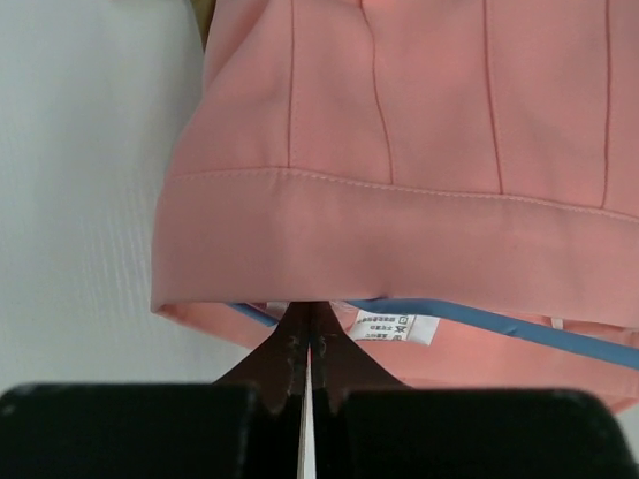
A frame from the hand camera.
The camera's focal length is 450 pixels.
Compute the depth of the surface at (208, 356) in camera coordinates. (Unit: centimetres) The camera is 21.8 cm from the surface at (208, 356).
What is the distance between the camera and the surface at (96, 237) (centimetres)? Close to 20.7 cm.
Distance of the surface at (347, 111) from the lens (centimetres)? 15.1 cm.
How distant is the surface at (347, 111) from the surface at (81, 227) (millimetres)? 137 mm or so.
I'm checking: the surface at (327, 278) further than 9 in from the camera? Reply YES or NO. NO
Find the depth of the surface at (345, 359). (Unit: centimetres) Close to 9.2 cm.
